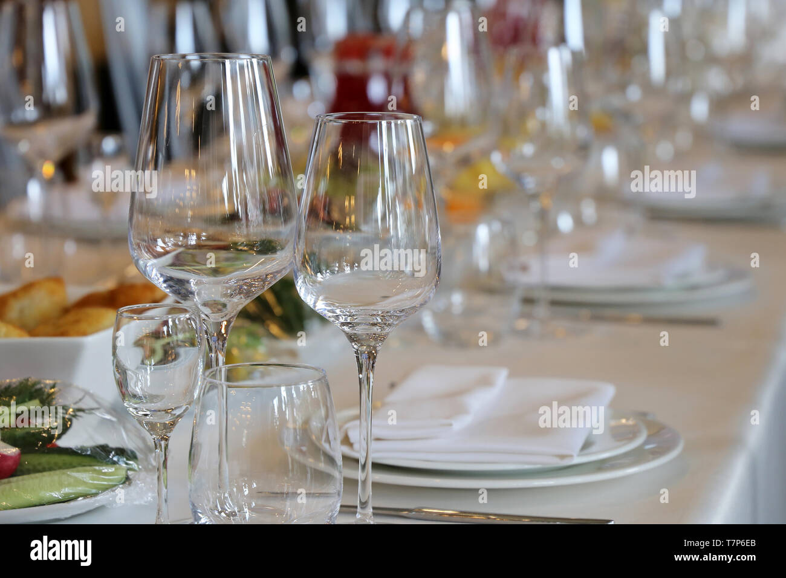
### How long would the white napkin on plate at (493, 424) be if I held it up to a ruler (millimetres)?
About 180 millimeters.

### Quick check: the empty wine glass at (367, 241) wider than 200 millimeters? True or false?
False.

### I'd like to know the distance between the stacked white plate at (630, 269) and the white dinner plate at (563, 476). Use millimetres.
About 695 millimeters.

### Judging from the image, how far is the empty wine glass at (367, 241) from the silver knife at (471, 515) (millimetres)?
About 199 millimeters.

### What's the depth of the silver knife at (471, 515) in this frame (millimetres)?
About 982 millimeters.

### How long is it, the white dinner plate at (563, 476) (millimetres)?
About 227 millimeters.

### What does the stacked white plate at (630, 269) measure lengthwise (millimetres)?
About 261 millimeters.

